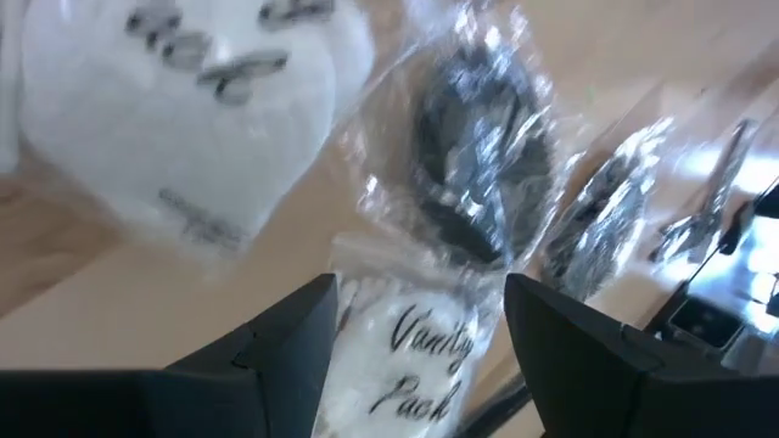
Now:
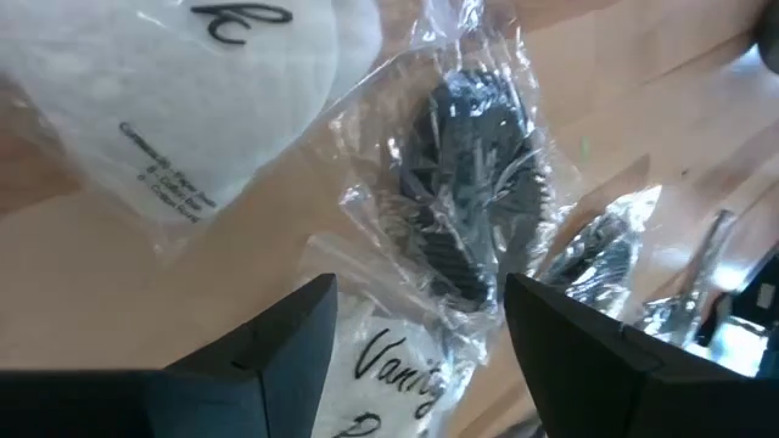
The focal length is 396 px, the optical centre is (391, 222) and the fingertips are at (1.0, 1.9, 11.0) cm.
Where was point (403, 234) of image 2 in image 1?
[418, 221]
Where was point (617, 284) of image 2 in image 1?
[633, 217]
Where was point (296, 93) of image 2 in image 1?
[302, 125]
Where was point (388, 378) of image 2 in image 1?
[421, 345]
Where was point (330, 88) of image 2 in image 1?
[332, 112]
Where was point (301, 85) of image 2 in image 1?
[305, 117]
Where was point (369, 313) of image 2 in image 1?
[397, 291]
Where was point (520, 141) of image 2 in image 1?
[524, 108]
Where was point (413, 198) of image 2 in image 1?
[423, 189]
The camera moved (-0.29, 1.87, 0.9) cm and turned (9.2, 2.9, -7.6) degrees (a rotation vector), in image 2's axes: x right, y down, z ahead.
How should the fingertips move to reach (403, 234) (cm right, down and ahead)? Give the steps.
Same point in image 1: (418, 221)
Lens distortion: small
With the camera's turn undone = (418, 221) rotated by (-9.2, -2.9, 7.6) degrees = (394, 287)
Shift in y = 287 - 234 = 53 px
Pixels from centre = 287 - 222 = 65 px
Depth = (focal length · move down - pixels from centre · move ahead) / shift = (396 · 1.87 - 65 · 0.9) / 53 = (740.52 - 58.5) / 53 = 682.02 / 53 = 12.9 cm
Right of the camera = (x - centre x) · depth / focal length = (403 - 391) · 12.9 / 396 = 0.4 cm
Down from the camera = (y - centre y) · depth / focal length = (234 - 222) · 12.9 / 396 = 0.4 cm
Offset = (right, down, depth) - fingertips = (0.4, 0.4, 12.9) - (1.0, 1.9, 11.0) = (-0.6, -1.5, 1.9) cm
Between the fingers? no
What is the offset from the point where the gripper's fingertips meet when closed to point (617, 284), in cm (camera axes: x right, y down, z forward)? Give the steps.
Same point in image 1: (633, 217)
Lens distortion: small
With the camera's turn undone = (633, 217) rotated by (-9.2, -2.9, 7.6) degrees = (605, 311)
Shift in y = 311 - 284 = 27 px
Pixels from centre = 311 - 222 = 89 px
Depth = (focal length · move down - pixels from centre · move ahead) / shift = (396 · 1.87 - 89 · 0.9) / 27 = (740.52 - 80.1) / 27 = 660.42 / 27 = 24.5 cm
Right of the camera = (x - centre x) · depth / focal length = (617 - 391) · 24.5 / 396 = 14.0 cm
Down from the camera = (y - centre y) · depth / focal length = (284 - 222) · 24.5 / 396 = 3.8 cm
Offset = (right, down, depth) - fingertips = (14.0, 3.8, 24.5) - (1.0, 1.9, 11.0) = (13.0, 1.9, 13.5) cm
Between the fingers? no
